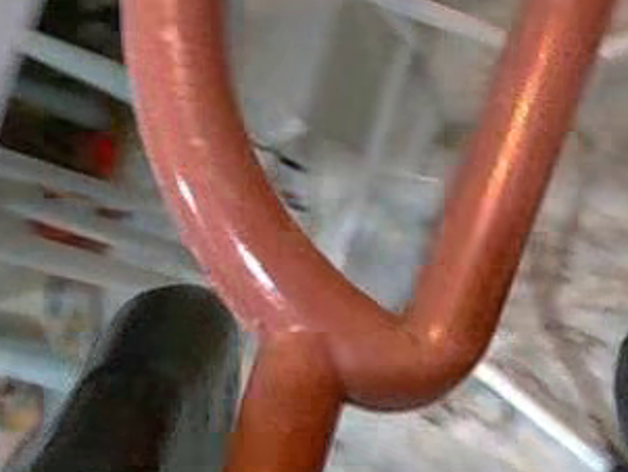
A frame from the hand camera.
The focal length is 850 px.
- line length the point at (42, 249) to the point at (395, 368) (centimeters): 63
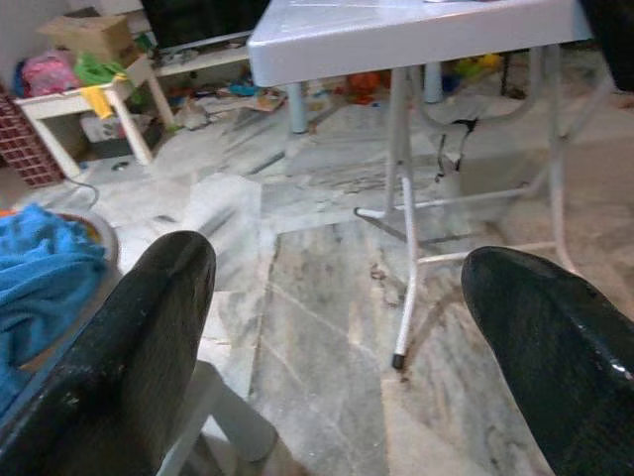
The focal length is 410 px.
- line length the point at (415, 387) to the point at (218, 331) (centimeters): 49
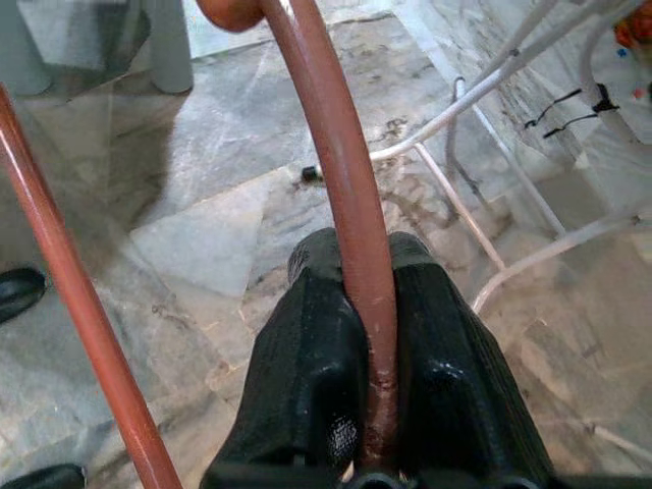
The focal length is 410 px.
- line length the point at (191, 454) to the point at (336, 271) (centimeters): 72
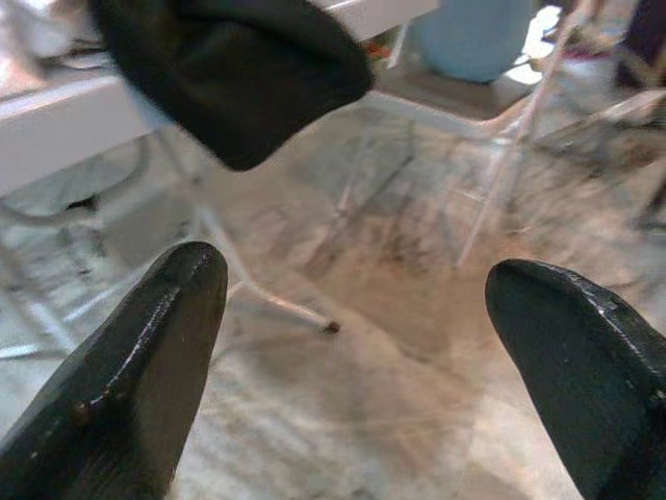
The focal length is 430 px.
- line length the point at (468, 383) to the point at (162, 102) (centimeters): 83
